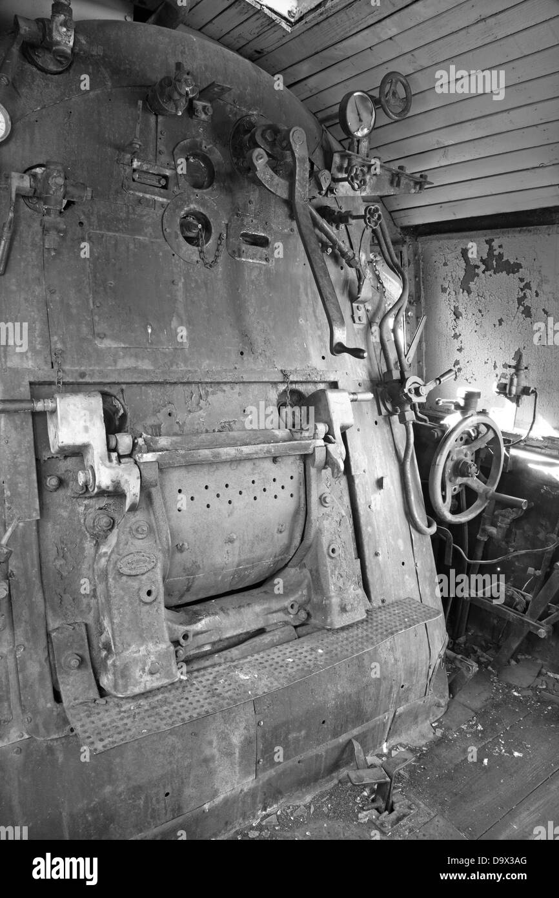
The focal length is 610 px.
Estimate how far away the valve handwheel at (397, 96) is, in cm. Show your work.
Opposite edges: (395, 71), (395, 121)
Physical span ~ 27.1 cm
Span in the image = 121 - 71 = 50 px
Distance = focal length * physical span / span in the image = 610 * 27.1 / 50 = 330.6 cm
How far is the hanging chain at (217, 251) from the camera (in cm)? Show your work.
Opposite edges: (199, 225), (211, 269)
Physical span ~ 21.3 cm
Span in the image = sqrt((211 - 199)**2 + (269 - 225)**2) = 46 px
Distance = focal length * physical span / span in the image = 610 * 21.3 / 46 = 282.5 cm
